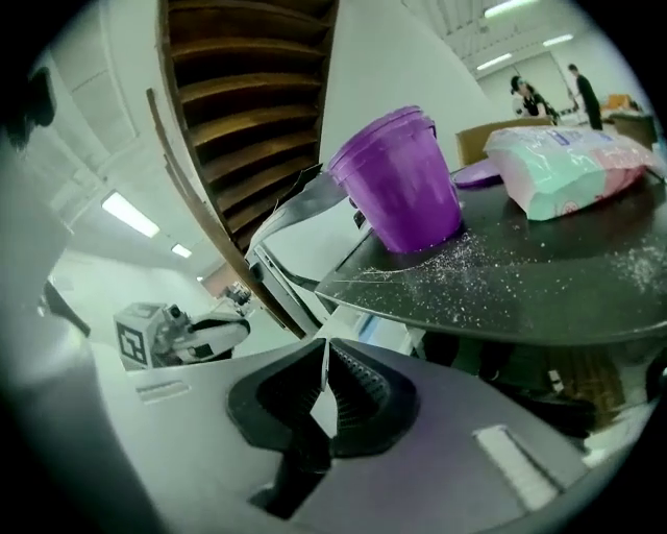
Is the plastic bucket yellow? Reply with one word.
No
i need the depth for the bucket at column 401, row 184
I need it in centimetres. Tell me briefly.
16.1 centimeters.
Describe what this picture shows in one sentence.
A wide-angle view past a gripper shows a purple bucket and a pastel plastic bag on a dark table scattered with white bits, with people in the background of a bright room.
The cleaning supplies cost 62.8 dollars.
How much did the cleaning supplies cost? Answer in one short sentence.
The cleaning supplies cost 62.8 dollars.
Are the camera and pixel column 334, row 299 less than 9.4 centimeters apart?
no
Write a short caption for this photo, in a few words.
Purple bucket on a messy dark table
